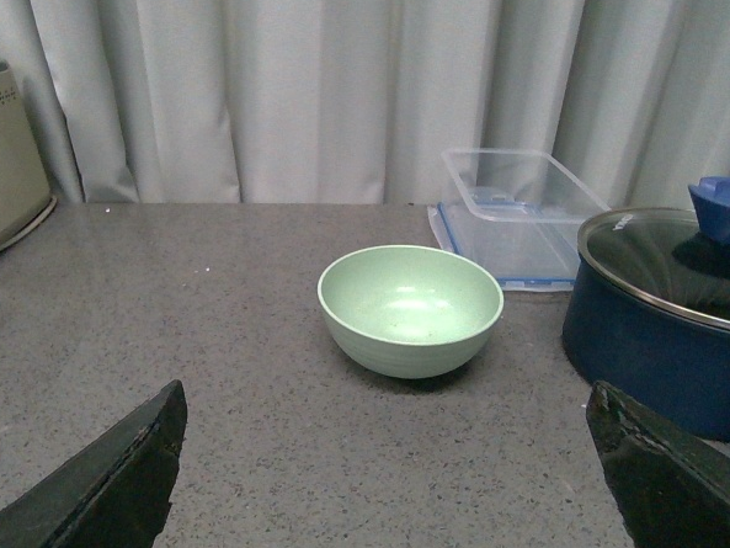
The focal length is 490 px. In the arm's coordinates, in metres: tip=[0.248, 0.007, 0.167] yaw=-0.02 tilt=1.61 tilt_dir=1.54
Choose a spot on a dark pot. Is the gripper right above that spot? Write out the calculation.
Dark pot: pixel (650, 315)
Spot straight below the gripper: below the picture
Gap right in the picture ≈ 0.183 m
Gap up in the picture ≈ 0.178 m
Picture right, in the arm's axes = (cos(yaw), sin(yaw)) = (cos(-0.02), sin(-0.02)) = (1.000, -0.020)
Picture up, in the arm's axes = (-sin(yaw), cos(yaw)) = (0.020, 1.000)
Move = gap right × picture right + gap up × picture up = 0.183 × (1.000, -0.020) + 0.178 × (0.020, 1.000) = (0.187, 0.174) m
New position = tip + move = (0.248, 0.007) + (0.187, 0.174) = (0.435, 0.181) m
Length of the move = √(0.187² + 0.174²) = 0.255 m
Lined up (within 0.02 m)? 0.255 ≥ 0.02, so no
